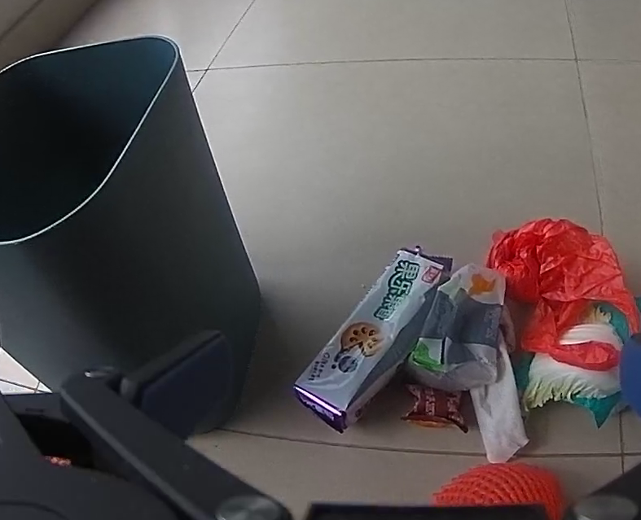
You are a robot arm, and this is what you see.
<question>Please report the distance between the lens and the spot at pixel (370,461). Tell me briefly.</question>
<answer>Around 0.50 m.</answer>
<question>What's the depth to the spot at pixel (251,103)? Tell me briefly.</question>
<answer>0.88 m or so.</answer>
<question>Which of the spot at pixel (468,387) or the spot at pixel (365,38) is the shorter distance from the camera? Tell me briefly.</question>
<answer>The spot at pixel (468,387), I think.</answer>
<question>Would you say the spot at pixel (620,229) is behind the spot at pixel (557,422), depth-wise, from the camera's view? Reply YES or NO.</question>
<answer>YES</answer>
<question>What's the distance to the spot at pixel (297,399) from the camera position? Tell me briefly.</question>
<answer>Approximately 0.56 m.</answer>
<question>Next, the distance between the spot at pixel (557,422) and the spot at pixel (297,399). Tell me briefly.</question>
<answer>Roughly 0.23 m.</answer>
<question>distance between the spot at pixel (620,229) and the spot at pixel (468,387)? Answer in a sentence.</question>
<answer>My estimate is 0.26 m.</answer>
